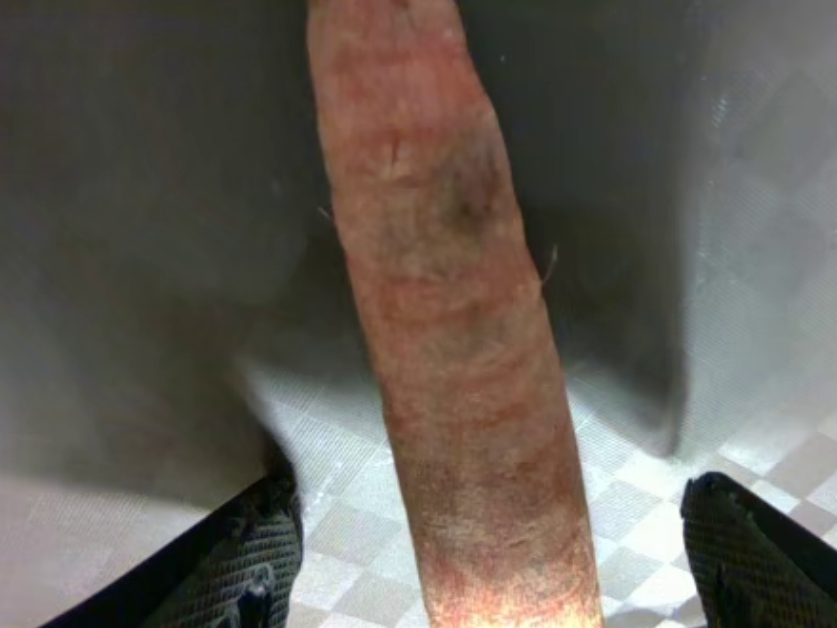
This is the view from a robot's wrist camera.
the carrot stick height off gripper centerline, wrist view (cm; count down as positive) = -4.6
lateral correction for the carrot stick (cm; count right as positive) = -0.3
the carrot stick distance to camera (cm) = 6.0
